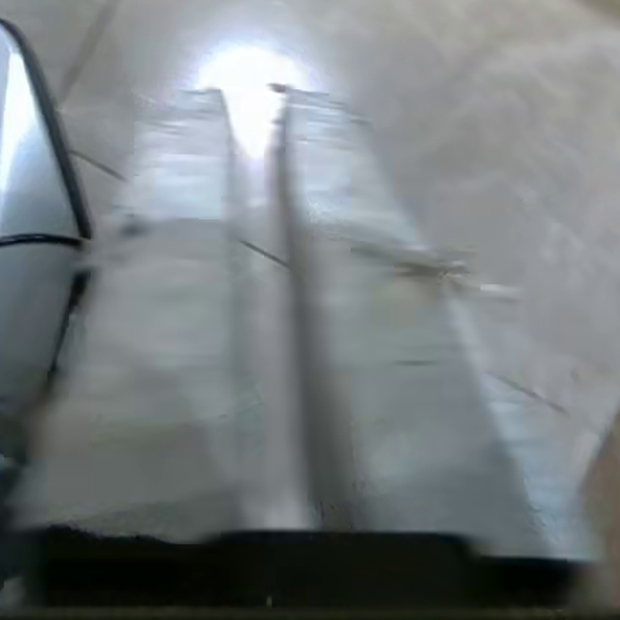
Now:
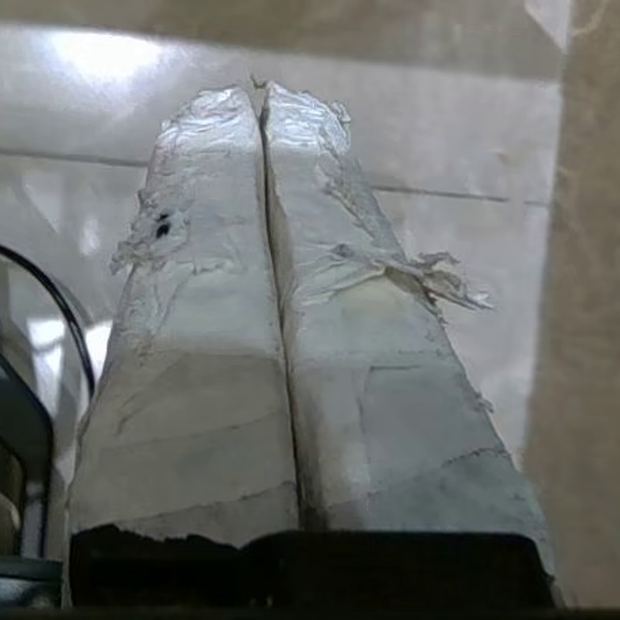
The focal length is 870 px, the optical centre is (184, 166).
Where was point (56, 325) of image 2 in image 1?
hidden
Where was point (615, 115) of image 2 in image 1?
out of view
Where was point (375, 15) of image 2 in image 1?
[509, 203]
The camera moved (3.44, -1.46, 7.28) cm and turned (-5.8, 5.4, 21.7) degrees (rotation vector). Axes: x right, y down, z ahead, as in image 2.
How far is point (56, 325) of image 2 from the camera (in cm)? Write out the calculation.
In image 1: hidden, so can't triangulate
Depth: about 64.8 cm
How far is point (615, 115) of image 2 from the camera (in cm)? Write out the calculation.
In image 1: out of view, so can't triangulate
Depth: about 59.1 cm
